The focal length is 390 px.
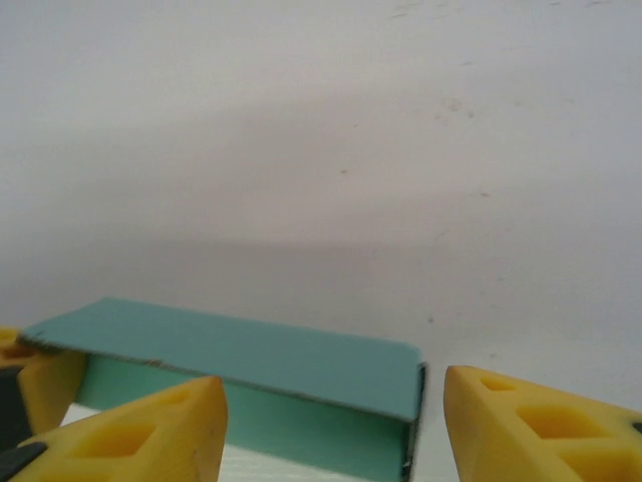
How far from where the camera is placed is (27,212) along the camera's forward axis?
1.143 ft

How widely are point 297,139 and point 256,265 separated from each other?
11.1 cm

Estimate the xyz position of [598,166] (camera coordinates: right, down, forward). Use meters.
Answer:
(0.188, -0.051, 0.265)

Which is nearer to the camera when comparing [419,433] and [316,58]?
[419,433]

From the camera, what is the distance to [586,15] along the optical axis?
0.313 meters

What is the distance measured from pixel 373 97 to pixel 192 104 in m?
0.167

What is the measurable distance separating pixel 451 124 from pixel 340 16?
0.529 ft

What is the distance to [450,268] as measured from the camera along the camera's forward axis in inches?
10.15

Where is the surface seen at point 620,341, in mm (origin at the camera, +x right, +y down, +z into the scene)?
(171, 58, 223)

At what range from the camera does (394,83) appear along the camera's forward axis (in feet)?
1.064

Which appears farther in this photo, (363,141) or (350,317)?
(363,141)

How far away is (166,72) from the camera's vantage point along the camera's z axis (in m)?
0.383

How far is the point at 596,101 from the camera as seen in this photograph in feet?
0.928

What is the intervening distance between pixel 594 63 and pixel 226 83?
0.996ft

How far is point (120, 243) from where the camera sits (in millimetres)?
316

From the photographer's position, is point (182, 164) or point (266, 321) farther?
point (182, 164)

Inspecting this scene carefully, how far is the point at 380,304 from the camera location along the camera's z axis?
258 mm

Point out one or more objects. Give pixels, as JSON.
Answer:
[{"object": "paper box", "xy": [251, 351]}]
